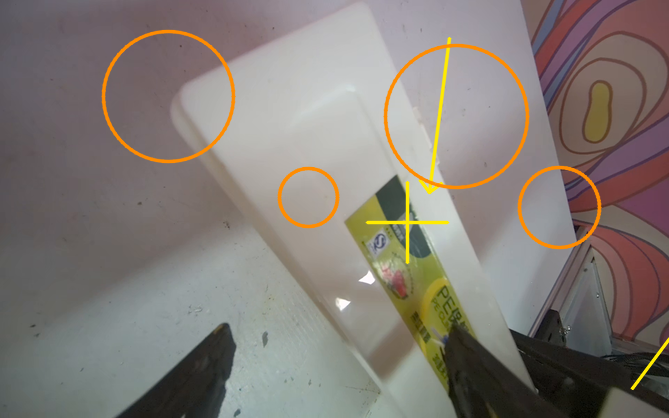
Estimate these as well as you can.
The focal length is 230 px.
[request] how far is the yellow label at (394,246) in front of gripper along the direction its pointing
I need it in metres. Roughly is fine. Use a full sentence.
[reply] Counting only the direction the gripper points, the yellow label at (394,246) is ahead of the jaw tips by 0.02 m.
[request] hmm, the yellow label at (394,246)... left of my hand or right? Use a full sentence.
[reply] Horizontally, the yellow label at (394,246) is offset from the gripper to the right.
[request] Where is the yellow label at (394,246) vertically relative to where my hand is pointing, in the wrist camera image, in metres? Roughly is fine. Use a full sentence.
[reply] The gripper's vertical error to the yellow label at (394,246), expressed in its own frame, is 0.03 m up.
